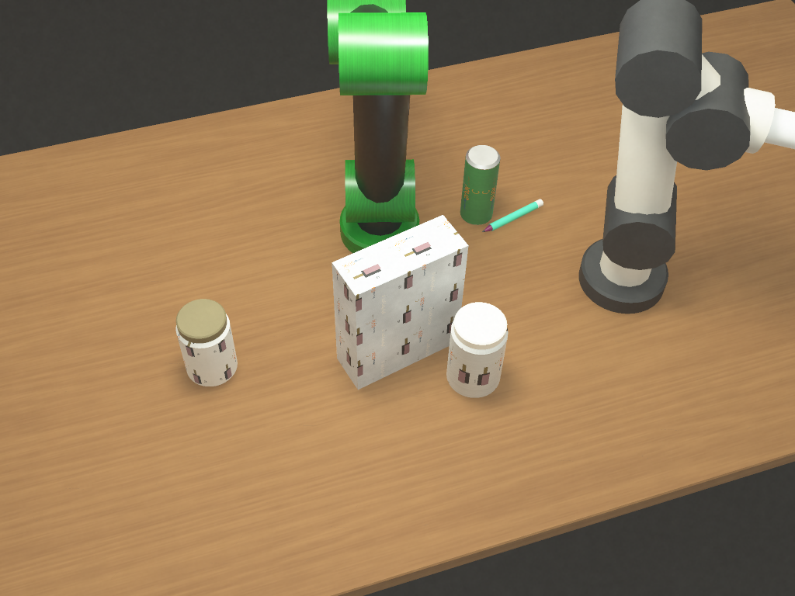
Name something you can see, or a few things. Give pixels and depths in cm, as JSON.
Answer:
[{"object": "jar", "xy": [206, 342], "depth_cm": 132.7}, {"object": "marker", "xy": [514, 216], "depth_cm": 160.9}]

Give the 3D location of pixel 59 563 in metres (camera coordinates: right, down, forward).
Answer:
(-0.424, 0.333, 1.247)

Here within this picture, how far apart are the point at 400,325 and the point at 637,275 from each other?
379 millimetres

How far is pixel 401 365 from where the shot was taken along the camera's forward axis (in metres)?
1.43

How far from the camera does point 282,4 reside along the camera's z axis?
3.38m

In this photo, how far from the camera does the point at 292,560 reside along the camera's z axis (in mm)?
1255

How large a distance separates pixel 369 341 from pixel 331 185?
413 millimetres

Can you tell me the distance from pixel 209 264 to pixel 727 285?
31.71 inches

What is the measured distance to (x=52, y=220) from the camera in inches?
63.02

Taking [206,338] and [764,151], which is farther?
[764,151]

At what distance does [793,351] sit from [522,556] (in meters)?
0.92

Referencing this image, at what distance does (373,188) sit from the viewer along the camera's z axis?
4.725 feet

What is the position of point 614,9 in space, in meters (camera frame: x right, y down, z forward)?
(0.740, -0.984, 3.390)

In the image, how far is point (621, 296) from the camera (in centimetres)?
148.0

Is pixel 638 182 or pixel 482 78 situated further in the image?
pixel 482 78

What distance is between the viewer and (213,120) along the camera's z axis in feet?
5.75

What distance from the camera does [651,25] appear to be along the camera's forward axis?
1.17 metres

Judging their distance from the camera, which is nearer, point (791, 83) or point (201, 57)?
point (791, 83)
